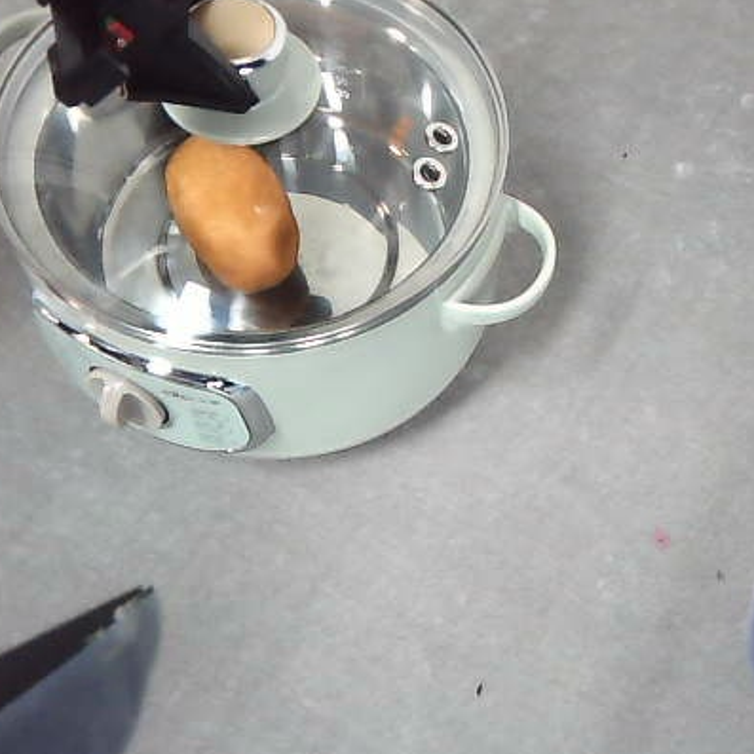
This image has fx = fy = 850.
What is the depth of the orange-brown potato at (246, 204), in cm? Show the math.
Physical span ≈ 5.5 cm
Edge pixels: (184, 235), (281, 187)
Span in pixels = √((281 − 184)² + (235 − 187)²) = 108 px
Distance = focal length × physical span / span in pixels = 850 × 5.5 / 108 = 43.3 cm
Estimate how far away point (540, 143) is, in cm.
59.2
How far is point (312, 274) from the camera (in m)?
0.509
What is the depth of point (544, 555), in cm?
47.9
